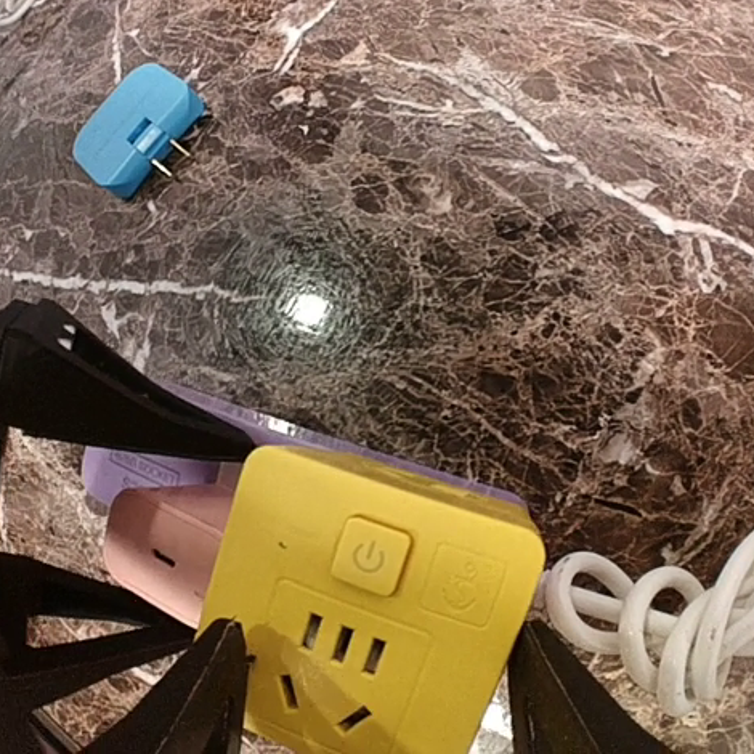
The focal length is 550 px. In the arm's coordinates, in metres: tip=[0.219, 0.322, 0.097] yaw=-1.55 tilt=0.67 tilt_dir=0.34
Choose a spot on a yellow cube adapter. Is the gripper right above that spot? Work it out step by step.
Yellow cube adapter: pixel (377, 584)
Going straight down, the gripper lands at: (379, 649)
Offset right in the image ≈ 0.001 m
Offset up in the image ≈ 0.014 m
Image right, in the arm's axes = (cos(yaw), sin(yaw)) = (cos(-1.55), sin(-1.55)) = (0.021, -1.000)
Image up, in the arm's axes = (-sin(yaw), cos(yaw)) = (1.000, 0.021)
Move = offset right × image right + offset up × image up = 0.001 × (0.021, -1.000) + 0.014 × (1.000, 0.021) = (0.014, -0.001) m
Goal = tip + move = (0.219, 0.322) + (0.014, -0.001) = (0.233, 0.321) m
Length of the move = √(0.014² + (-0.001)²) = 0.014 m
Lined up (within 0.02 m)? 0.014 < 0.02, so yes
